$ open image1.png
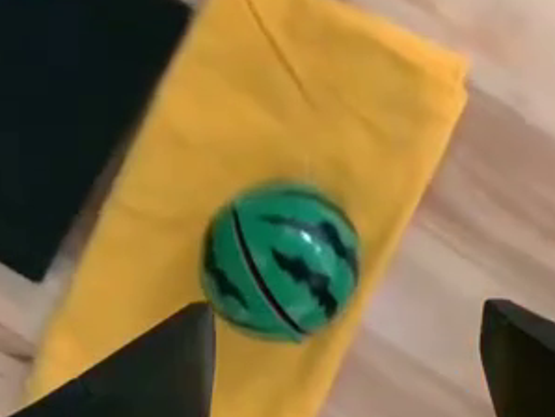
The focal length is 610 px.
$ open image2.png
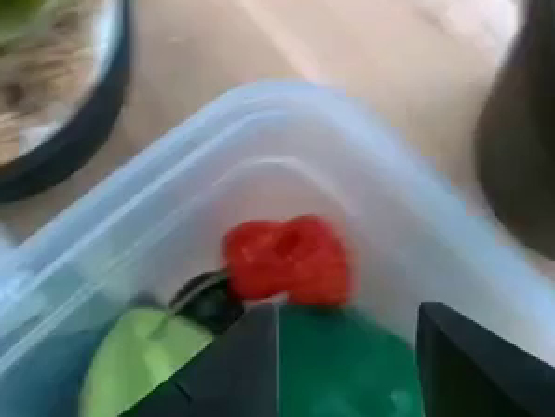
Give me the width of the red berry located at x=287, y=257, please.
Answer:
0.022 m
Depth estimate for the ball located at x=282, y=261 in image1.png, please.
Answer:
0.212 m
